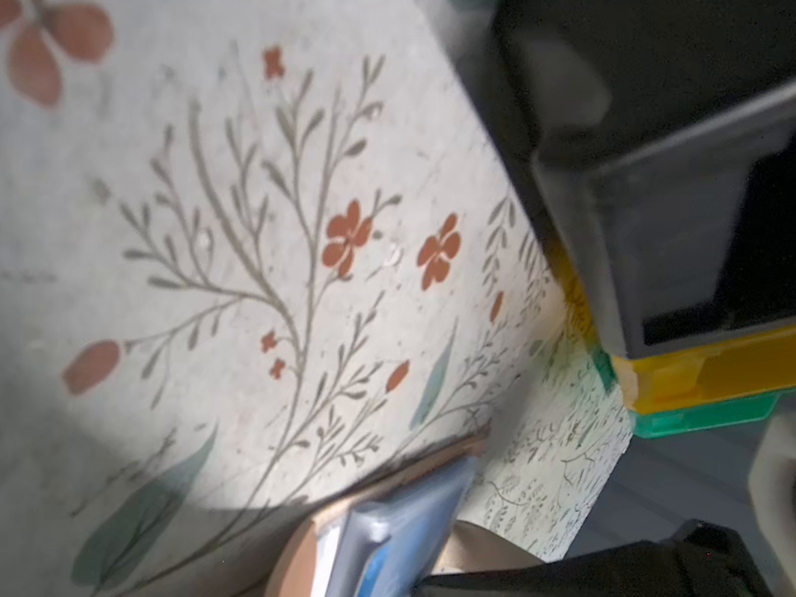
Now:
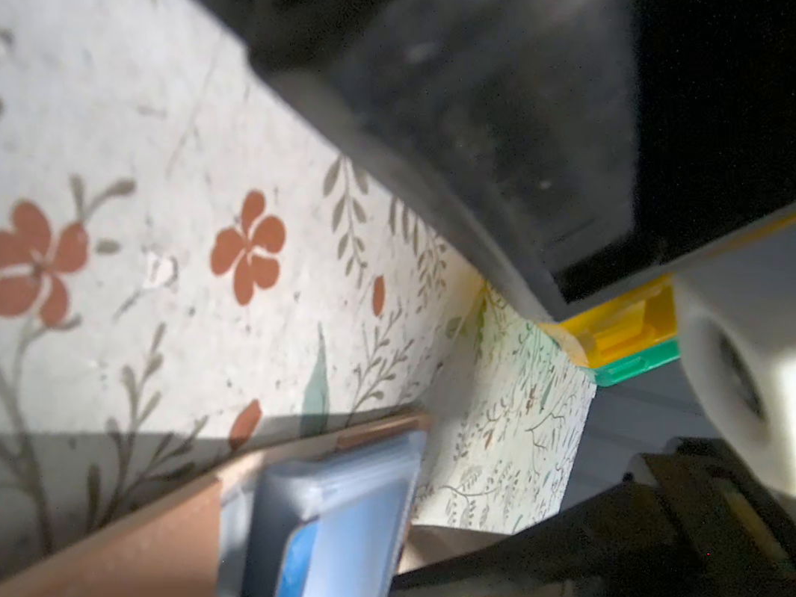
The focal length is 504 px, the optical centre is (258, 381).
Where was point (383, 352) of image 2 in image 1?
[486, 351]
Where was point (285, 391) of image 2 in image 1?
[424, 360]
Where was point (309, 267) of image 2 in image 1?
[464, 273]
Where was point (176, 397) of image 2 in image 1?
[373, 343]
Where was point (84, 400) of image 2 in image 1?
[336, 328]
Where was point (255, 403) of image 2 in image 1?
[407, 363]
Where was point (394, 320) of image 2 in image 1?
[500, 328]
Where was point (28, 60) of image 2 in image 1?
[383, 120]
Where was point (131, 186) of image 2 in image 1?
[399, 199]
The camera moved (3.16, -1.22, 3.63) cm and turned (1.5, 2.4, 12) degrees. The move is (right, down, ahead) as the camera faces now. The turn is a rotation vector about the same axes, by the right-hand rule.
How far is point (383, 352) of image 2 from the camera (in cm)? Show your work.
Match in image 1: (486, 351)
Lens distortion: small
Without the rotation = (486, 351) rotated by (-1.5, -2.4, -12) degrees = (451, 321)
Parallax in x = 451 - 383 = 68 px
Pixels from centre = 451 - 258 = 193 px
Depth = (focal length * move right - pixels from centre * move ahead) / parallax = (504 * 3.16 - 193 * 3.63) / 68 = (1592.64 - 700.59) / 68 = 892.05 / 68 = 13.1 cm
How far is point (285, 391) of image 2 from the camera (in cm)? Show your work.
Match in image 1: (424, 360)
Lens distortion: small
Without the rotation = (424, 360) rotated by (-1.5, -2.4, -12) degrees = (394, 342)
Parallax in x = 394 - 285 = 109 px
Pixels from centre = 394 - 258 = 136 px
Depth = (focal length * move right - pixels from centre * move ahead) / parallax = (504 * 3.16 - 136 * 3.63) / 109 = (1592.64 - 493.68) / 109 = 1098.96 / 109 = 10.1 cm
